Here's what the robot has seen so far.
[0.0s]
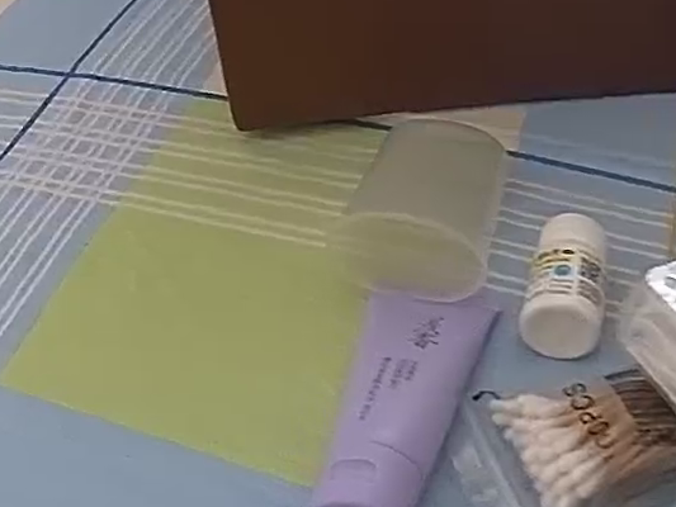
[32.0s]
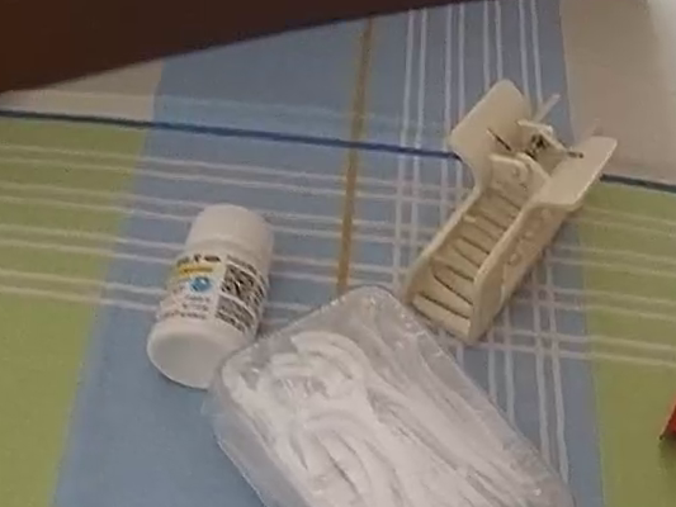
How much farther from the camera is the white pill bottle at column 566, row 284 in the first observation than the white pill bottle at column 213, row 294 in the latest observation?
2.1 inches.

